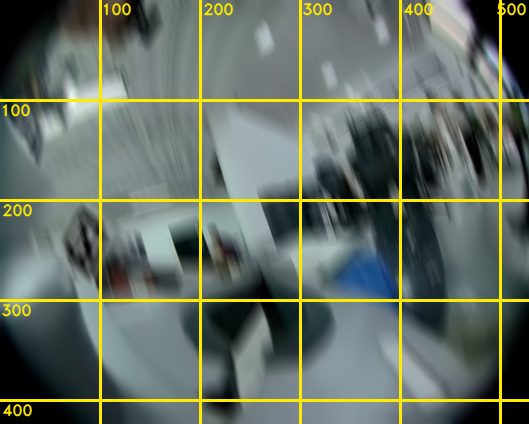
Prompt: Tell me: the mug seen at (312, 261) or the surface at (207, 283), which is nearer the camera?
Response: The surface at (207, 283)

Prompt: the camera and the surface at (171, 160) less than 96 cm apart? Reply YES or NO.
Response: NO

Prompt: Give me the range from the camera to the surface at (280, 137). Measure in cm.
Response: Roughly 314 cm

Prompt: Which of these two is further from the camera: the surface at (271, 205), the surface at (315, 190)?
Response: The surface at (315, 190)

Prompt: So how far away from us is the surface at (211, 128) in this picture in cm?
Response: Roughly 166 cm

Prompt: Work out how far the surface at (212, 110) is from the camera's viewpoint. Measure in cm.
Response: Roughly 144 cm

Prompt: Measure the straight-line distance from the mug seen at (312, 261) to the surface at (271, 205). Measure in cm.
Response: Roughly 146 cm

